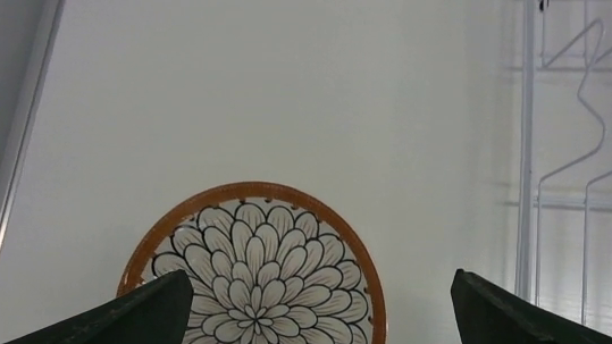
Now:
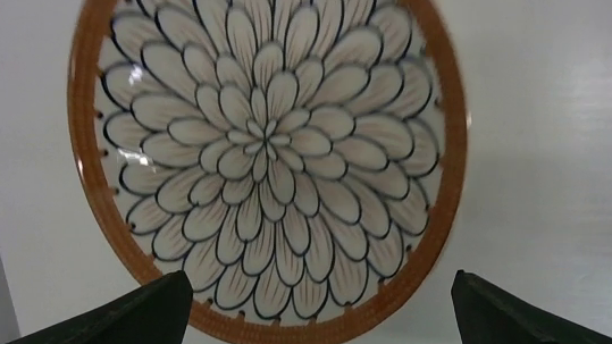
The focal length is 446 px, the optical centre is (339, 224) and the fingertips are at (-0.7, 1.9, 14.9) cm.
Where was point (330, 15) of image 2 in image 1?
[314, 256]
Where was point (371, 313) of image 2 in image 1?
out of view
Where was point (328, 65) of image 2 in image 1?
[307, 282]
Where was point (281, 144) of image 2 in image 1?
[265, 324]
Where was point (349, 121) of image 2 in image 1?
[313, 318]
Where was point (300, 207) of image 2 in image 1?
out of view
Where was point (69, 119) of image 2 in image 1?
[121, 282]
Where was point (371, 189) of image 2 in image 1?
out of view
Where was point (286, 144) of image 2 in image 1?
[269, 325]
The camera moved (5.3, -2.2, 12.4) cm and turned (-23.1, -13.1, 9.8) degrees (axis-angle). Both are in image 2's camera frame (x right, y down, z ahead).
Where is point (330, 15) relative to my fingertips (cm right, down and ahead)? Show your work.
In image 1: (314, 256)
Lens distortion: small
Without the rotation = (314, 256) rotated by (23.1, 13.1, -9.8) degrees = (409, 65)
Shift in x = 409 − 330 = 79 px
Pixels from centre = 409 − 339 = 70 px
Depth = (focal length × move right − pixels from centre × move ahead) / shift = (446 × 5.3 − 70 × 12.4) / 79 = (2363.8 − 868) / 79 = 1495.8 / 79 = 18.9 cm
Right of the camera = (x − centre x) × depth / focal length = (330 − 339) × 18.9 / 446 = -0.4 cm
Down from the camera = (y − centre y) × depth / focal length = (15 − 224) × 18.9 / 446 = -8.9 cm
From the fingertips = (right, down, depth) − fingertips = (-0.4, -8.9, 18.9) − (-0.7, 1.9, 14.9) = (0.3, -10.8, 4.0) cm
Is that point where the fingertips would close? no
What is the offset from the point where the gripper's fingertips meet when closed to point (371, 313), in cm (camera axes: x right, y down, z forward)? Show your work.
In image 1: out of view, so can't triangulate
Estimated depth ≈ 20.0 cm
Right of the camera = (x − centre x) × depth / focal length = (371 − 339) × 20.0 / 446 = 1.4 cm
Down from the camera = (y − centre y) × depth / focal length = (313 − 224) × 20.0 / 446 = 4.0 cm
From the fingertips = (right, down, depth) − fingertips = (1.4, 4.0, 20.0) − (-0.7, 1.9, 14.9) = (2.1, 2.1, 5.1) cm
Is that point where the fingertips would close? no
